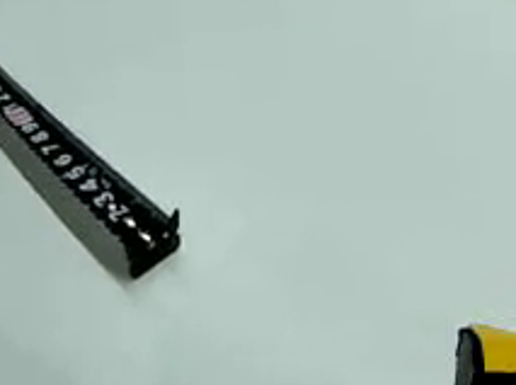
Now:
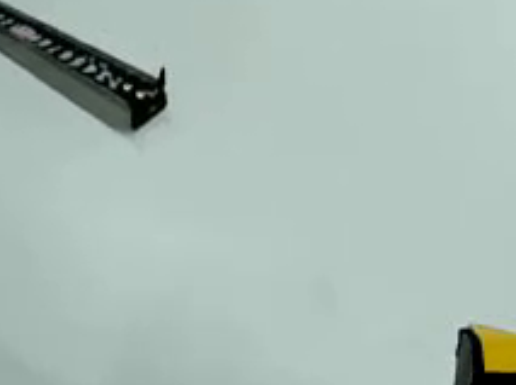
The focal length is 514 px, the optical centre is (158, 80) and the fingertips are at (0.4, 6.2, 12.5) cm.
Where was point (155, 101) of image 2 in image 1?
[164, 244]
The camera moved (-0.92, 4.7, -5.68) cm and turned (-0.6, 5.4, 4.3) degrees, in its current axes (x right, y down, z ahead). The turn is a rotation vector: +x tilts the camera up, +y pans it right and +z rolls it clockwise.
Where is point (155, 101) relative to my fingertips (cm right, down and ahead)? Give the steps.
Same point in image 1: (164, 244)
Lens distortion: small
With the camera's turn undone = (164, 244) rotated by (0.6, -5.4, -4.3) degrees = (128, 239)
Parallax in y = 239 - 101 = 138 px
Pixels from centre = 239 - 80 = 159 px
Depth = (focal length * move down - pixels from centre * move ahead) / parallax = (514 * 4.7 - 159 * (-5.68)) / 138 = (2415.8 - (-903.12)) / 138 = 3318.92 / 138 = 24.1 cm
Right of the camera = (x - centre x) * depth / focal length = (155 - 158) * 24.1 / 514 = -0.1 cm
Down from the camera = (y - centre y) * depth / focal length = (101 - 80) * 24.1 / 514 = 1.0 cm
Offset = (right, down, depth) - fingertips = (-0.1, 1.0, 24.1) - (0.4, 6.2, 12.5) = (-0.5, -5.2, 11.6) cm
Is that point where the fingertips would close? no
